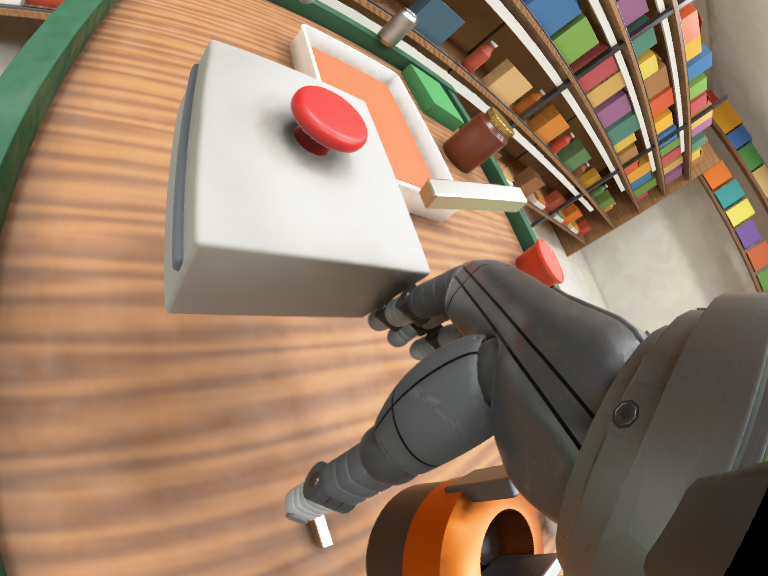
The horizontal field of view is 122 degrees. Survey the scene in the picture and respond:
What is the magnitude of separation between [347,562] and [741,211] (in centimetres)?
568.9

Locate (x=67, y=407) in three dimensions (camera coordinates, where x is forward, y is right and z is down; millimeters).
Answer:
(167, -212, 80)

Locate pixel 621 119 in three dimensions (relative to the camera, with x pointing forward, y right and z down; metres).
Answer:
(2.146, 1.825, -1.295)

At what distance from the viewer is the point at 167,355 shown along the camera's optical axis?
0.777ft

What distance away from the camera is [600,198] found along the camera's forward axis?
3456 millimetres

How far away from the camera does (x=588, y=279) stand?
5.069 meters

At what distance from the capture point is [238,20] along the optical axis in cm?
51.8

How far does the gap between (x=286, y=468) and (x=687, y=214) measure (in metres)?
6.442

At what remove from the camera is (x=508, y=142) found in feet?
10.826

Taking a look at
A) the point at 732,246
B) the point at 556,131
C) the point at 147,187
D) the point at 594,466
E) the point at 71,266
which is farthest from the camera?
the point at 732,246

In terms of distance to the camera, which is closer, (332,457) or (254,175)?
(254,175)

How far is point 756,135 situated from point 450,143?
20.275ft

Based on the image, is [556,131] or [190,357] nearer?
[190,357]

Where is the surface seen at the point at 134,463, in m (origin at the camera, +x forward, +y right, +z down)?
(0.184, -0.169, 0.119)

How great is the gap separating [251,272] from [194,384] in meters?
0.184

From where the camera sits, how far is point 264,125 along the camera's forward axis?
127 millimetres

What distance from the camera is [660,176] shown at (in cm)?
311.4

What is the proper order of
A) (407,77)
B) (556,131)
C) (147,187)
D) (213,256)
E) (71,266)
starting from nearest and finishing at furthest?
(213,256) → (71,266) → (147,187) → (407,77) → (556,131)

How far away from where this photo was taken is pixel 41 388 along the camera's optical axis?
0.158 m

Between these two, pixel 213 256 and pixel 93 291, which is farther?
pixel 93 291

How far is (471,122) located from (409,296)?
758mm

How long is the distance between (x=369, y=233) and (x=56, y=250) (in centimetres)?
25.8

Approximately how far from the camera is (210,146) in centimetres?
10.4
